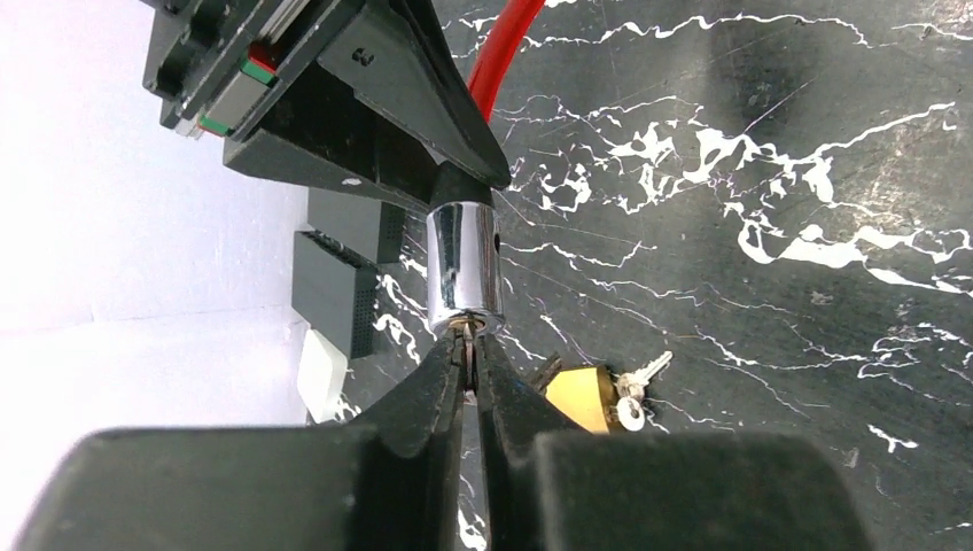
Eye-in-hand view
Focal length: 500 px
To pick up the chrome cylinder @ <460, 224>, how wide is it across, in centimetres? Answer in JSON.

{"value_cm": 2.2}

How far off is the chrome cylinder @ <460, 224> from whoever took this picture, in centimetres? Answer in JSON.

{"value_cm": 15.7}

